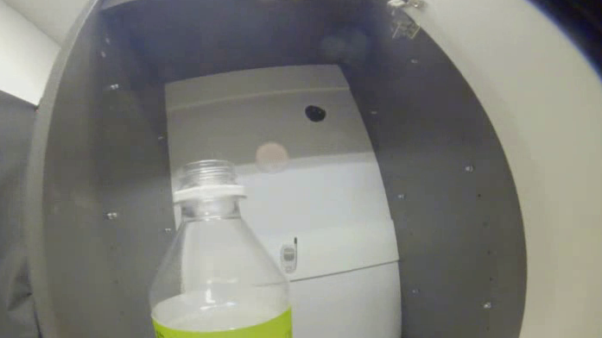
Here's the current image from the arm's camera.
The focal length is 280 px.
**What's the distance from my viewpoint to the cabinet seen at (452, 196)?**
about 12.2 in

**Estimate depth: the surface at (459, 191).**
about 11.5 in

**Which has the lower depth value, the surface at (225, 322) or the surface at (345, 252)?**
the surface at (225, 322)

